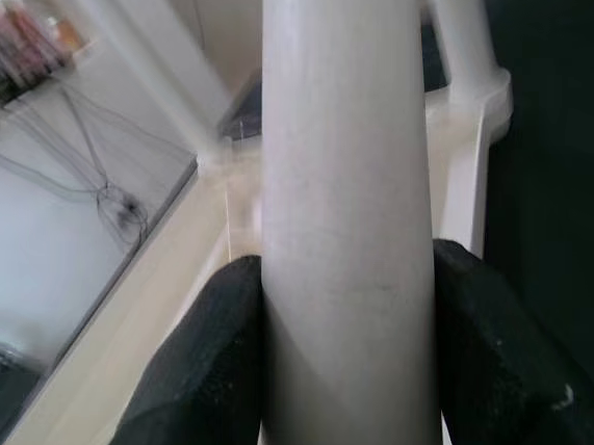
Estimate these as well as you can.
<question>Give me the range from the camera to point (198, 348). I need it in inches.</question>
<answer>2.4</answer>
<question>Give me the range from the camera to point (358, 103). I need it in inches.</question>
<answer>2.9</answer>
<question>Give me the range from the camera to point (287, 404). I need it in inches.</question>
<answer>2.8</answer>
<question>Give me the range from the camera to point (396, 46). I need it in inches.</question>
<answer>3.0</answer>
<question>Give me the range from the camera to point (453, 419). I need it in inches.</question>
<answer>2.8</answer>
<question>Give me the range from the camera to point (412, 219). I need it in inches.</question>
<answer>2.9</answer>
